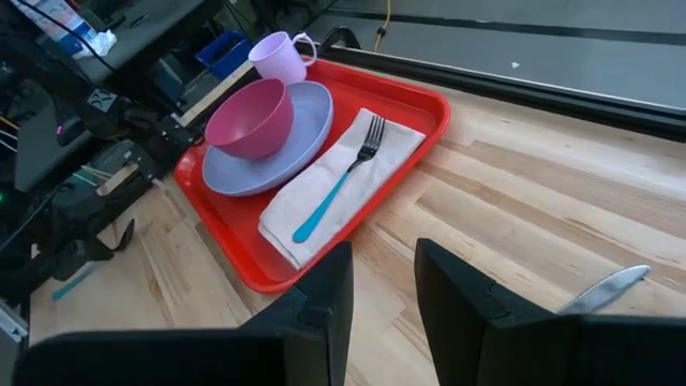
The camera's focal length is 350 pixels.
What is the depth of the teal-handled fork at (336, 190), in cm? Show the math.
Real span ≈ 20.3 cm
Edges: (302, 241), (384, 120)
Apparent span = sqrt((384 - 302)^2 + (241 - 120)^2) = 146 px
Distance = focal length * real span / apparent span = 350 * 20.3 / 146 = 48.7 cm
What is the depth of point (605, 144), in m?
0.357
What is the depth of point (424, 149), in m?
0.428
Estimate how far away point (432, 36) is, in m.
2.203
